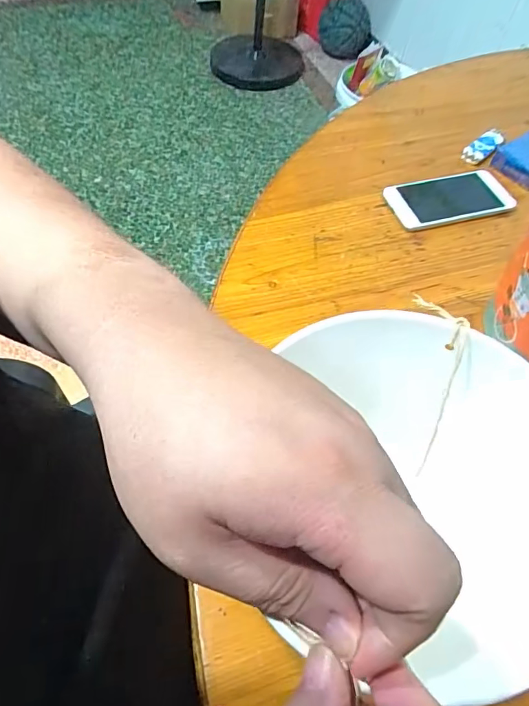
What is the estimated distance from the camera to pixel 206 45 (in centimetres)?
213.7

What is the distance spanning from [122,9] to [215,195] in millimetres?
1379

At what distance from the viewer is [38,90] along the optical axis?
1976 mm

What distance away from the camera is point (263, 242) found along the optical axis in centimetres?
45.8

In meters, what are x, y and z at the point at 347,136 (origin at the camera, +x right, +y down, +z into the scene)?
(0.098, -0.257, 0.551)

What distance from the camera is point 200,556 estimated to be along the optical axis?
0.464ft

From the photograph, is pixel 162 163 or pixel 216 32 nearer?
pixel 162 163

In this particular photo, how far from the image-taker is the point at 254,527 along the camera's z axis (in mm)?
131

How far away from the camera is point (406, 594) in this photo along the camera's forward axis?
0.125 m

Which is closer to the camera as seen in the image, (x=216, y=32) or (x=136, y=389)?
(x=136, y=389)

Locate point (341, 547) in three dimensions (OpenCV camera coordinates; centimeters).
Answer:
(2.1, 5.3, 12.7)

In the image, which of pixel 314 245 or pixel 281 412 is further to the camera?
pixel 314 245

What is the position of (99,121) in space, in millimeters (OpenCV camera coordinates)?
(-650, -910, 1827)

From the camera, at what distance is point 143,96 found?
1937 mm

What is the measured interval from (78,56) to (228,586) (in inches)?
99.56

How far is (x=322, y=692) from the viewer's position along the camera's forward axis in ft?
0.482

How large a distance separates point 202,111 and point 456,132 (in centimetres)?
155.5

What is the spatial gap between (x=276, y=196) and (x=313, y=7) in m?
1.942

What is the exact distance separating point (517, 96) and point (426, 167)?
0.682 ft

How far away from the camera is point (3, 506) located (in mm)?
240

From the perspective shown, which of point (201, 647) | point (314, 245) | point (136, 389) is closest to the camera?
point (136, 389)

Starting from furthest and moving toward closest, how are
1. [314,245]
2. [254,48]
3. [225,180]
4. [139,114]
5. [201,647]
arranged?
[254,48], [139,114], [225,180], [314,245], [201,647]

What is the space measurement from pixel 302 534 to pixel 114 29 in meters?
2.785
